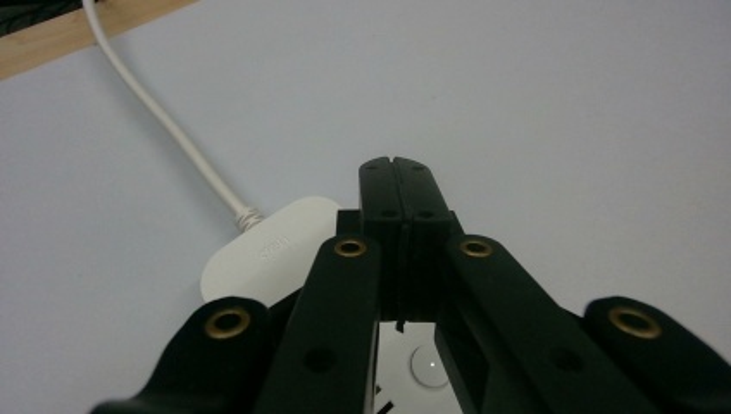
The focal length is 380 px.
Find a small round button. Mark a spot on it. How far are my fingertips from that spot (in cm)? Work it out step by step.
Where the fingertips would meet: at (382, 190), depth ≈ 10.8 cm
Small round button: at (430, 366), depth ≈ 13.0 cm
Forward = object depth − fingertip depth = 13.0 − 10.8 = 2.2 cm
Right of the fingertips ≈ 1.8 cm
Down from the fingertips ≈ 6.0 cm
Straight-line distance = √(forward² + right² + down²) = √(2.2² + 1.8² + 6.0²) = 6.6 cm
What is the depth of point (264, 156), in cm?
22.7
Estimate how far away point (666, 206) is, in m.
0.20
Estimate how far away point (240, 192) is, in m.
0.21
